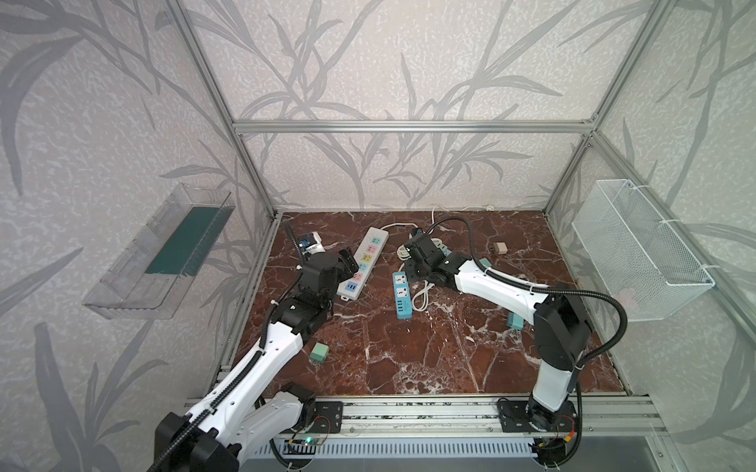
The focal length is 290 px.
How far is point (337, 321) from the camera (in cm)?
93.7
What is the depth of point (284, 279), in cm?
103.8
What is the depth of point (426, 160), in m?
1.10
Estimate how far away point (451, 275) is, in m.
0.62
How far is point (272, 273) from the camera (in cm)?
104.8
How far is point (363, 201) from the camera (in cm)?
126.2
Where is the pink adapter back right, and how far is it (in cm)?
(501, 248), 109.1 cm
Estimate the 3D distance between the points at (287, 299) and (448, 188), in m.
0.84
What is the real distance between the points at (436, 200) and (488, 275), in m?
0.72
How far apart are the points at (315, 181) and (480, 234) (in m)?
0.70
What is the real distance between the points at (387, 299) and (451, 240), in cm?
35.8
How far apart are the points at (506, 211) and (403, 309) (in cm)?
66.5
